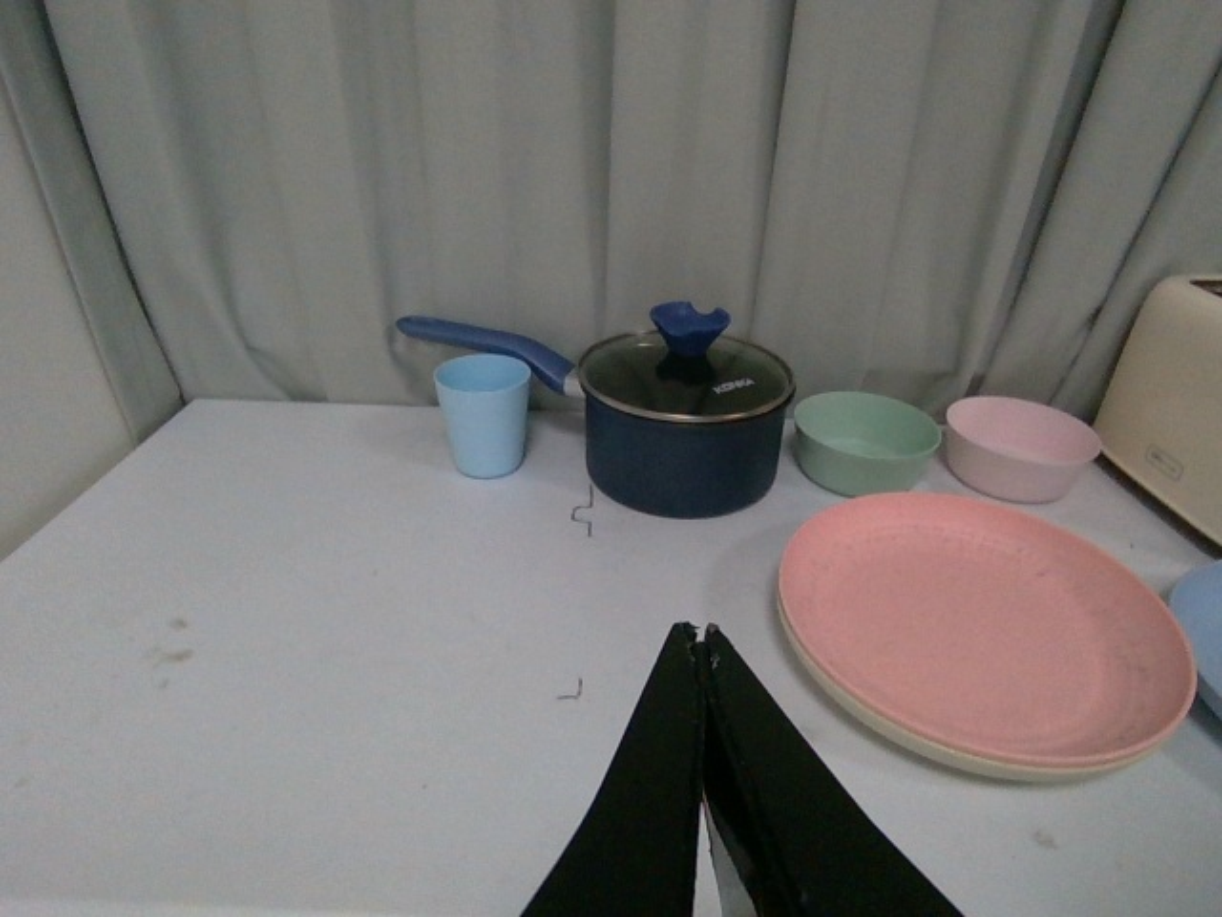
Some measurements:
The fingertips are twenty-six centimetres off the table.
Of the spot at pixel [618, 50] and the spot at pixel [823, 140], the spot at pixel [618, 50] is higher.
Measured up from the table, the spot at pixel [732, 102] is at twenty-seven centimetres.
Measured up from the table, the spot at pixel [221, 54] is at thirty centimetres.
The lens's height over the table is thirty-four centimetres.
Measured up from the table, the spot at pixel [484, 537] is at zero centimetres.
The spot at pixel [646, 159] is twenty-three centimetres above the table.
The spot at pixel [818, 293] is thirteen centimetres above the table.
